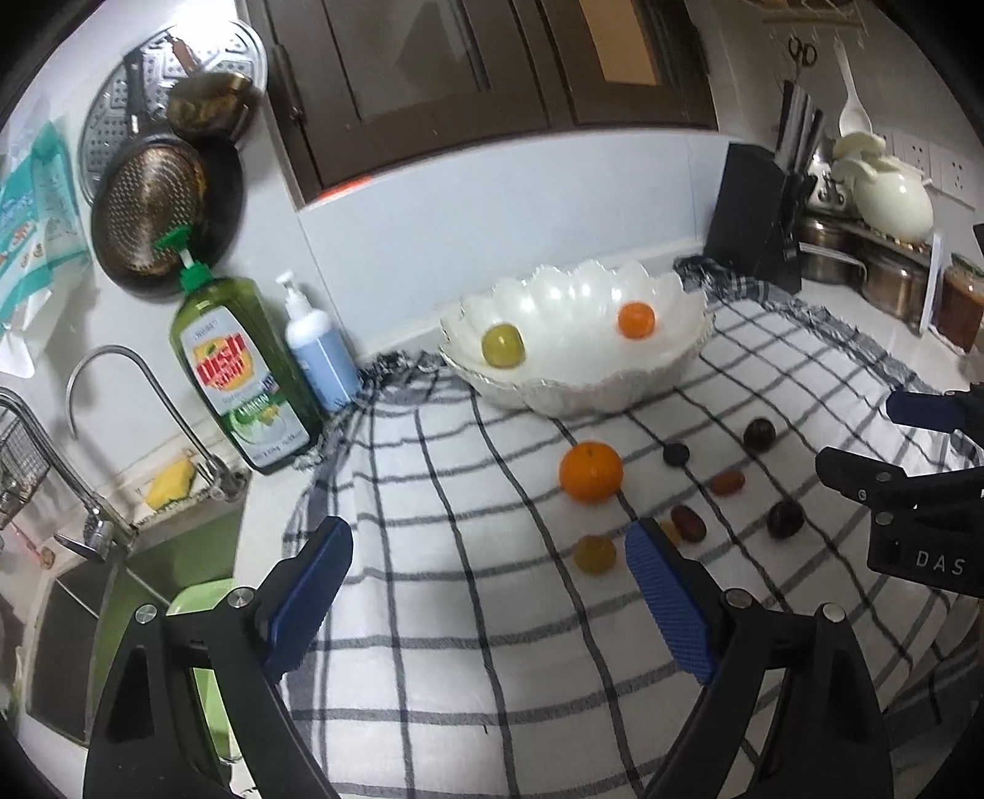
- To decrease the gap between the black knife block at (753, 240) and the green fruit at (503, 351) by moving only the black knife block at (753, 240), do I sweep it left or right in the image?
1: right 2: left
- 2
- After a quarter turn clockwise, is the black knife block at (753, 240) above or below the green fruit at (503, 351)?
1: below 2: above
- 1
